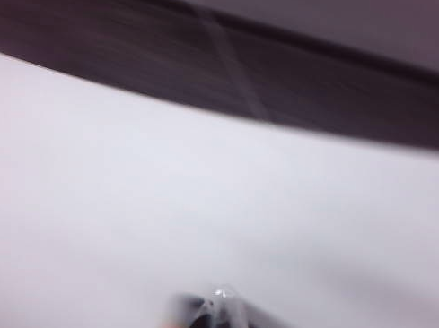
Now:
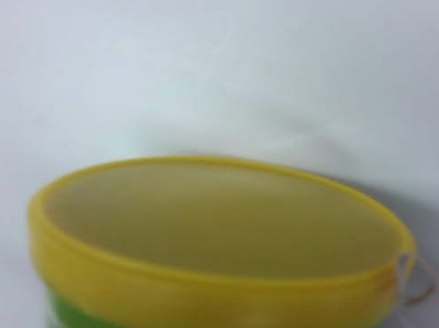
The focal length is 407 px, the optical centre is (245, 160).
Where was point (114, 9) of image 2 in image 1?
[16, 150]
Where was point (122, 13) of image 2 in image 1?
[18, 152]
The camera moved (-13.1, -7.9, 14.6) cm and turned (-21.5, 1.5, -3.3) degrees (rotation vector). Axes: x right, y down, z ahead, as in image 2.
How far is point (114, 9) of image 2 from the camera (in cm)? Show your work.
In image 1: (16, 150)
Lens distortion: small
Without the rotation = (16, 150) rotated by (21.5, -1.5, 3.3) degrees = (-15, -29)
Shift in x = -15 - 114 = -129 px
Pixels from centre = -15 - 245 = -260 px
Depth = (focal length * move right - pixels from centre * move ahead) / shift = (407 * (-13.1) - (-260) * 14.6) / (-129) = (-5331.7 - (-3796)) / (-129) = -1535.7 / (-129) = 11.9 cm
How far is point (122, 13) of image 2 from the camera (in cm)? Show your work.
In image 1: (18, 152)
Lens distortion: small
Without the rotation = (18, 152) rotated by (21.5, -1.5, 3.3) degrees = (-12, -27)
Shift in x = -12 - 122 = -134 px
Pixels from centre = -12 - 245 = -257 px
Depth = (focal length * move right - pixels from centre * move ahead) / shift = (407 * (-13.1) - (-257) * 14.6) / (-134) = (-5331.7 - (-3752.2)) / (-134) = -1579.5 / (-134) = 11.8 cm
